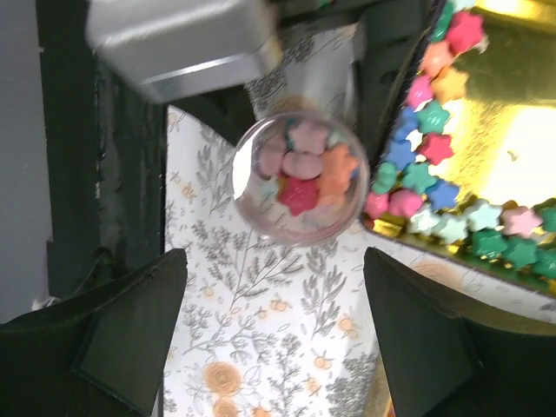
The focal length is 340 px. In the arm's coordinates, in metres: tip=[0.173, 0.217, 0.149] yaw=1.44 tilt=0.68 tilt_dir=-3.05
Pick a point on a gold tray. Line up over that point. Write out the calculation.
Gold tray: at (500, 126)
Going straight down, the gripper lands at: (284, 239)
Error right in the image ~ 0.136 m
Error up in the image ~ 0.059 m
Image right, in the arm's axes = (cos(yaw), sin(yaw)) = (cos(1.44), sin(1.44)) = (0.130, 0.991)
Image up, in the arm's axes = (-sin(yaw), cos(yaw)) = (-0.991, 0.130)
Move = error right * image right + error up * image up = 0.136 * (0.130, 0.991) + 0.059 * (-0.991, 0.130) = (-0.041, 0.142) m
Goal = tip + move = (0.173, 0.217) + (-0.041, 0.142) = (0.132, 0.359) m
Distance to move = sqrt((-0.041)**2 + 0.142**2) = 0.148 m
Lined up before moving (within 0.02 m)? 0.148 >= 0.02, so no
